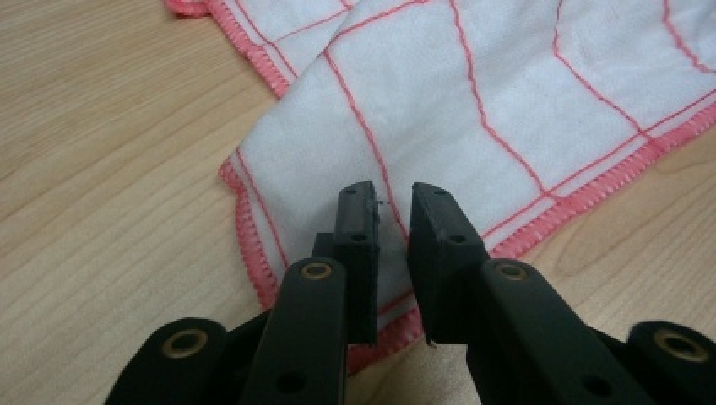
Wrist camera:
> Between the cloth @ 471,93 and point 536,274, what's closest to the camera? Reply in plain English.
Between the cloth @ 471,93 and point 536,274, the one that comes first in depth is point 536,274.
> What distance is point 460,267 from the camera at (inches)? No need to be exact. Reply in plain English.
In this image, the depth of point 460,267 is roughly 3in.
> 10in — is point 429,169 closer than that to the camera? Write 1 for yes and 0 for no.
1
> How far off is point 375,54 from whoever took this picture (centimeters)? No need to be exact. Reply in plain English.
Point 375,54 is at a depth of 14cm.
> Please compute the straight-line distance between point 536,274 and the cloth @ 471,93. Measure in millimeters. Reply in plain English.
The direct distance between point 536,274 and the cloth @ 471,93 works out to 91mm.
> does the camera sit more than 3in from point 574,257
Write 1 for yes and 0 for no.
1
